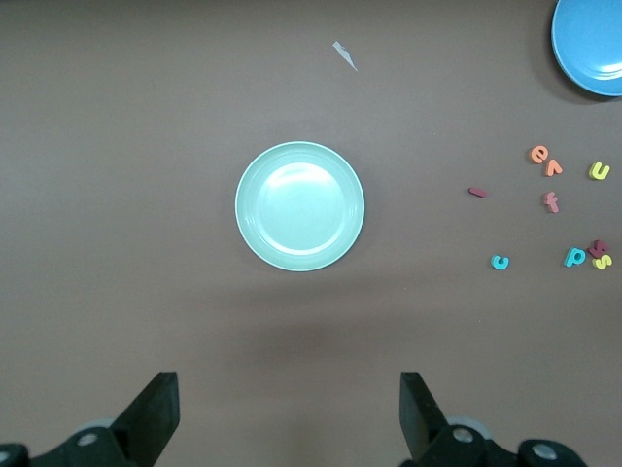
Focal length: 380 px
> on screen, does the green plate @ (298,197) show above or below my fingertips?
above
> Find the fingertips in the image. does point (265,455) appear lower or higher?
lower
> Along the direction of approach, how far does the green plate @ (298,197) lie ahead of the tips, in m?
0.438 metres
